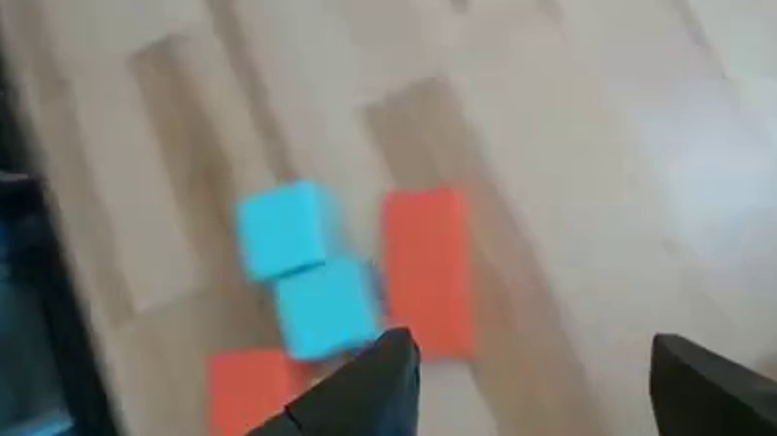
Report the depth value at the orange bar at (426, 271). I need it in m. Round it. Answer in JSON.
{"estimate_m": 0.23}
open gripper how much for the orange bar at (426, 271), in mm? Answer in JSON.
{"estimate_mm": 33}
